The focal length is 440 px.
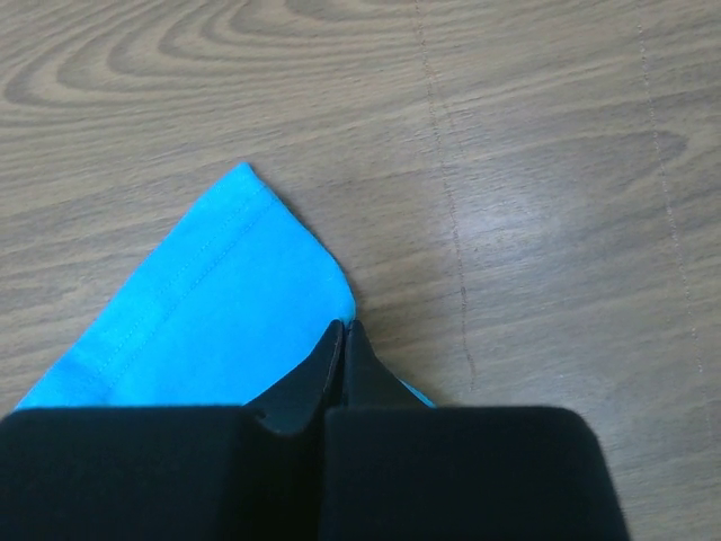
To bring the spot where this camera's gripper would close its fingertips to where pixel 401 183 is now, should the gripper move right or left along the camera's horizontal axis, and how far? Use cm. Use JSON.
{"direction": "right", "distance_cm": 1.9}

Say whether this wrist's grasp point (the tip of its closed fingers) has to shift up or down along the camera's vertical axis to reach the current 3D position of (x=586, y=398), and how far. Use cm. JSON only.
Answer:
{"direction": "down", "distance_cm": 2.3}

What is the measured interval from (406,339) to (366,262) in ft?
0.098

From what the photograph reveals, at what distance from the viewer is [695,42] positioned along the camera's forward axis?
0.453 feet

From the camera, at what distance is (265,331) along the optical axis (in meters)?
0.152

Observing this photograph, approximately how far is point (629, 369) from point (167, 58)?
0.190 meters

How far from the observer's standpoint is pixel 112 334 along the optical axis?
157mm

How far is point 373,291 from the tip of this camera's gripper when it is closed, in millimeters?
17

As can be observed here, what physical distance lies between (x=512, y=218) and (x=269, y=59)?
98 mm

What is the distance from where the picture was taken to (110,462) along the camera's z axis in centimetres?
3.2

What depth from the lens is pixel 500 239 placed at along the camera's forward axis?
0.147m

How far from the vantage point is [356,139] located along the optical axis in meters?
0.149

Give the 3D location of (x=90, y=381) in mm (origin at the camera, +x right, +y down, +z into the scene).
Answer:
(-98, 39, 157)

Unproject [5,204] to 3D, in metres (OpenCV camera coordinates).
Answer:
(-0.132, -0.025, 0.161)

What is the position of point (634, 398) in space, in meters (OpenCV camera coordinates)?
(0.091, 0.042, 0.147)

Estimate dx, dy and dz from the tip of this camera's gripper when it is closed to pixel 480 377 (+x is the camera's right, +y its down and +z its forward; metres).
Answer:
(0.046, 0.016, 0.002)

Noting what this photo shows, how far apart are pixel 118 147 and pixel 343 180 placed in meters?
0.082

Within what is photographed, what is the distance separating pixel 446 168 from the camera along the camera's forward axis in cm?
14.7

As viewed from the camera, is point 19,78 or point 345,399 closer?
point 345,399

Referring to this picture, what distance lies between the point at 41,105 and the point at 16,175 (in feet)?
0.089

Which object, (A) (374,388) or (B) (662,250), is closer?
(A) (374,388)

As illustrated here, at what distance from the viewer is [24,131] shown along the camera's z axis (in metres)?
0.159

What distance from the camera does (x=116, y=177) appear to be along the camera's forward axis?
0.157 meters

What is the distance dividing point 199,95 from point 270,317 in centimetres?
8.1
